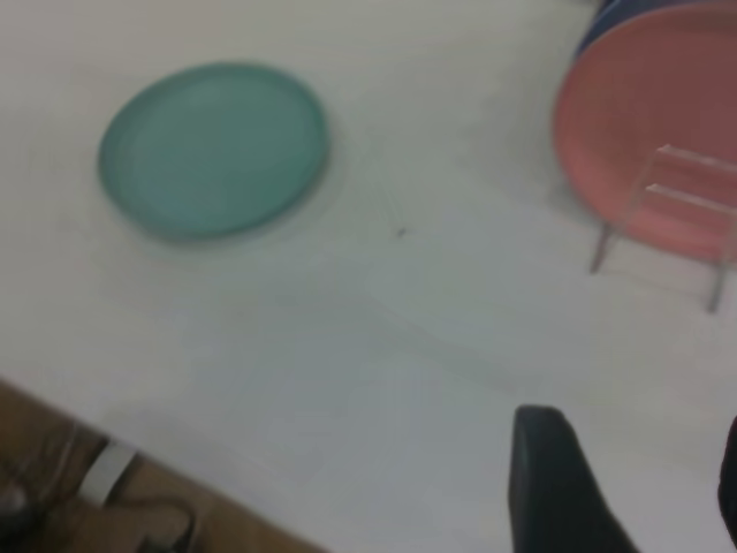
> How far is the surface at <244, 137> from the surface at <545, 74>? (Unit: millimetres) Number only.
283
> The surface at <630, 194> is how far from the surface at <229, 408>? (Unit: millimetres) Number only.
337
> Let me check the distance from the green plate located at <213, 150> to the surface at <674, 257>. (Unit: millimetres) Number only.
398
